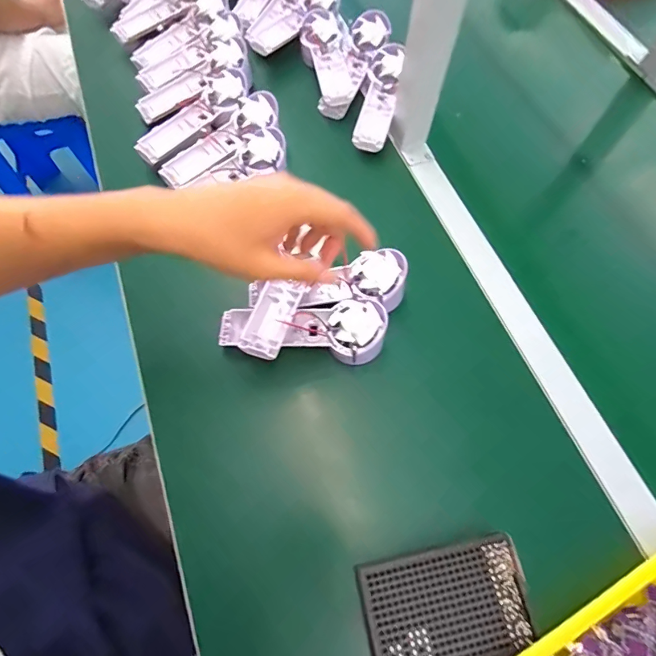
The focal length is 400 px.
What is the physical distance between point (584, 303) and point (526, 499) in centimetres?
62.7

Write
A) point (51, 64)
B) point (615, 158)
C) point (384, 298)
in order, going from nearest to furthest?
point (384, 298) < point (615, 158) < point (51, 64)

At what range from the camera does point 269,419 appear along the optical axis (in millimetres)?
533

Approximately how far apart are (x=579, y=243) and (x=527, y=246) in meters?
0.110

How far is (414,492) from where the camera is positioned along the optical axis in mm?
490

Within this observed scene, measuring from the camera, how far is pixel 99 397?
3.679 feet

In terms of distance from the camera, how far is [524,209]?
3.182 feet

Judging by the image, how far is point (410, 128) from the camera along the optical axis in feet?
1.821

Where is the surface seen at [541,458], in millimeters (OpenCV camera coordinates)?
(239, 146, 451)

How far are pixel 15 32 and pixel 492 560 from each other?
1253 mm

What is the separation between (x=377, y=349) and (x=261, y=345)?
12.4 cm

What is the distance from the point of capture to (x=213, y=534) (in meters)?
0.481

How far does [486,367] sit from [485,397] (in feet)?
0.125

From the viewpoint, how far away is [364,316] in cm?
41.2

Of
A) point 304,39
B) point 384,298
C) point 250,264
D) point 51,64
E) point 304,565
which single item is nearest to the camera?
point 250,264

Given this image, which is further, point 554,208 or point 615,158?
point 554,208

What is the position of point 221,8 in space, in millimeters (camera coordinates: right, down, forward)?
(-162, -488, 616)

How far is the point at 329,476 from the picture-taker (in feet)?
1.696

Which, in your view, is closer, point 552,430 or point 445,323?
point 552,430

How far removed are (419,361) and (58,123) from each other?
1.043 metres

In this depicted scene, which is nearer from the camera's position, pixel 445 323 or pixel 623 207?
pixel 445 323

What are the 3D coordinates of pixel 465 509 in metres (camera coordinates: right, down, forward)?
(0.157, 0.208, 0.461)

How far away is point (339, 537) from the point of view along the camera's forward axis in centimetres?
48.2
